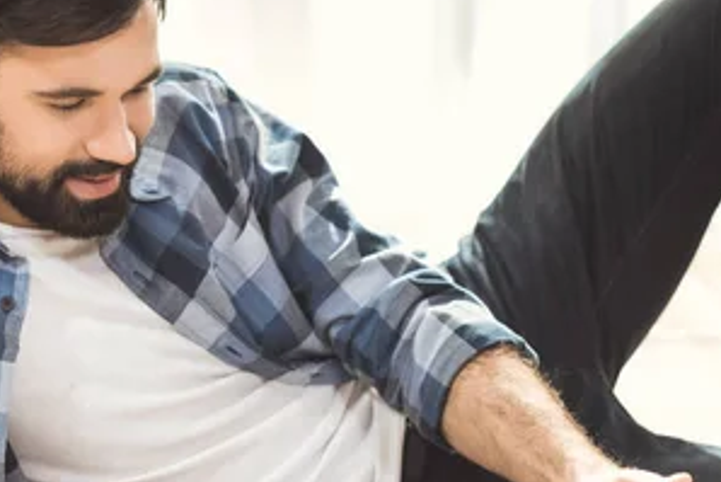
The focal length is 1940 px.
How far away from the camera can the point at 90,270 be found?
150 cm

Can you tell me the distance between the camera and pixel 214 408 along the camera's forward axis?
152cm

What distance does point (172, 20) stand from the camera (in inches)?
139

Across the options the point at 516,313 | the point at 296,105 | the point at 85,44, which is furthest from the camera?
the point at 296,105

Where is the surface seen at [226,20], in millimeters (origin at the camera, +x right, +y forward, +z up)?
(-243, 3528, 398)

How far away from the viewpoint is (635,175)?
170 centimetres

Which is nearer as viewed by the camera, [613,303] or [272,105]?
[613,303]

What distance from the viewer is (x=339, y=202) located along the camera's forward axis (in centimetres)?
160

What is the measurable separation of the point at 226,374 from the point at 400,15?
2.03m

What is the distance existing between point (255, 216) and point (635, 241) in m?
0.35

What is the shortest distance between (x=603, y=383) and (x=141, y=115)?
49 centimetres

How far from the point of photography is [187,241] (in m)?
1.53

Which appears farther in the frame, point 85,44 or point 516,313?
point 516,313

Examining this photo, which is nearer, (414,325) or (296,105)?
(414,325)

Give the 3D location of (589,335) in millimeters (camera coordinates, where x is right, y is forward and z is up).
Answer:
(198, 1692, -82)

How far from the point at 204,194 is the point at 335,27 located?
78.1 inches

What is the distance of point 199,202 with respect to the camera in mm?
1548

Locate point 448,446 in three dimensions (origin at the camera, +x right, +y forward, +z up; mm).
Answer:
(69, 1514, -161)

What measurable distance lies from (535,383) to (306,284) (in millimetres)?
217

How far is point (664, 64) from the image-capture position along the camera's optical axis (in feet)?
5.56

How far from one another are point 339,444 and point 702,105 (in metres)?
0.45

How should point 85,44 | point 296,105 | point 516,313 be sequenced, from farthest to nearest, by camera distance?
1. point 296,105
2. point 516,313
3. point 85,44

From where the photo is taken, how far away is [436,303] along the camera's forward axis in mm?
1538
